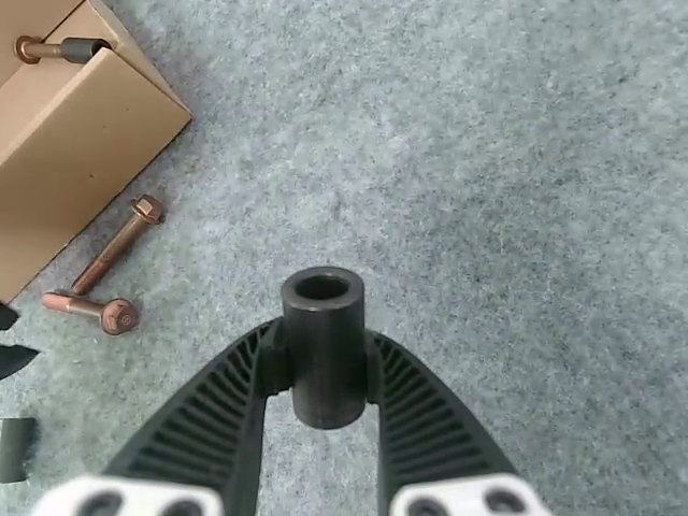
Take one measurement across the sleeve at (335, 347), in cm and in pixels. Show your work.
Physical span ≈ 1.9 cm
Endpoints: (290, 349), (366, 346)
Apparent span = √((366 − 290)² + (349 − 346)²) = 76 px
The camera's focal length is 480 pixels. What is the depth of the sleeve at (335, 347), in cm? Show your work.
Distance from the camera = focal length × physical span ÷ apparent span = 480 × 1.9 ÷ 76 = 12.0 cm
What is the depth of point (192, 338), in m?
0.26
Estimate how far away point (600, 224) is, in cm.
20.6
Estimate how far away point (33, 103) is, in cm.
36.7
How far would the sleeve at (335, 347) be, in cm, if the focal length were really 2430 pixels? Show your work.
Distance from the camera = focal length × physical span ÷ apparent span = 2430 × 1.9 ÷ 76 = 60.8 cm
